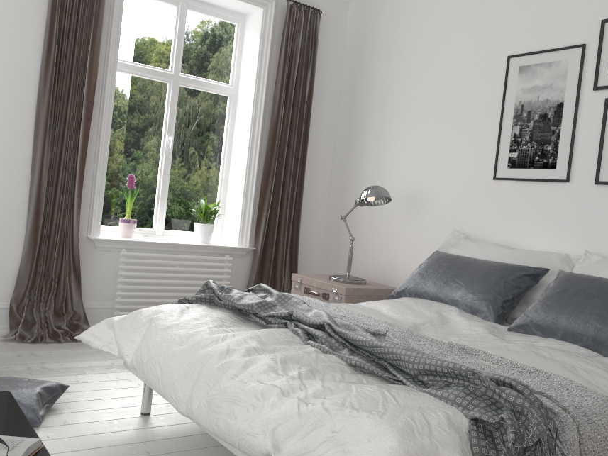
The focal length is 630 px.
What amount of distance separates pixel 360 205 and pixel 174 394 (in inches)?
95.5

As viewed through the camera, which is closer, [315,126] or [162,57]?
[162,57]

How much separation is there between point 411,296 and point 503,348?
3.87 feet

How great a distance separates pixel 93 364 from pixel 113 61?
6.91 feet

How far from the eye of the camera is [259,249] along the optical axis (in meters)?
5.09

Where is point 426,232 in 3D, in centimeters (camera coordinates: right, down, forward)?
(89, 3, 456)

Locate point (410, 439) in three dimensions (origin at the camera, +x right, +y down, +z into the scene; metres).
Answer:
(0.26, 0.53, 1.56)

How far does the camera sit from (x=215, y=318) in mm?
2763

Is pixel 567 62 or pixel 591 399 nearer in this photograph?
pixel 591 399

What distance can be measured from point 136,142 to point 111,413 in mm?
2542

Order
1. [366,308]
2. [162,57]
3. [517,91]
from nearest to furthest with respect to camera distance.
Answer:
[366,308], [517,91], [162,57]

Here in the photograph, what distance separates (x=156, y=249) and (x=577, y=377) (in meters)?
3.24

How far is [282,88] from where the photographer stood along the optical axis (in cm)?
511

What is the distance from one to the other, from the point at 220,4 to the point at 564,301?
361 cm

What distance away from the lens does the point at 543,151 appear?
3.80 meters

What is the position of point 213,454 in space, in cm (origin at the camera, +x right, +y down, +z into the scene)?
(-37, 93, 258)

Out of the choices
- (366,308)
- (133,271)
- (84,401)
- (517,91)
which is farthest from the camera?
(133,271)

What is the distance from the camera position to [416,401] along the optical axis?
177cm

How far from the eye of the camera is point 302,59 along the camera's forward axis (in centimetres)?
516

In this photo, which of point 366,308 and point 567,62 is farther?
point 567,62

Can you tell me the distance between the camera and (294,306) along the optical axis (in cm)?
295

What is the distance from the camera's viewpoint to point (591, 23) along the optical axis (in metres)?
3.60

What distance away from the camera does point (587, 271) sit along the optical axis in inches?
126
